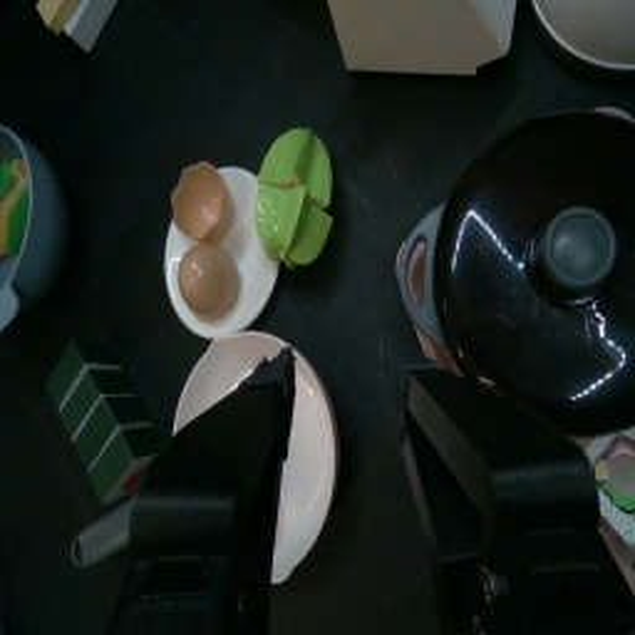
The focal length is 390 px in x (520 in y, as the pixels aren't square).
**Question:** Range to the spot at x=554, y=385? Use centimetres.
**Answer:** 16.6 centimetres

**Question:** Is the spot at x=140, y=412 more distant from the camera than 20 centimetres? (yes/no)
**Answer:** yes

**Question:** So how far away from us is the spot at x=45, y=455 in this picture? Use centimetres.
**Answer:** 34.8 centimetres

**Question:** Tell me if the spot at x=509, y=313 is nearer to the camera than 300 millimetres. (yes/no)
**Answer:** yes

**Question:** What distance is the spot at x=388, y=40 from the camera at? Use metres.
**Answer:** 0.247 metres

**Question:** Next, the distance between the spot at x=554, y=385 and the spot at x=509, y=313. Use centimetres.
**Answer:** 2.9 centimetres

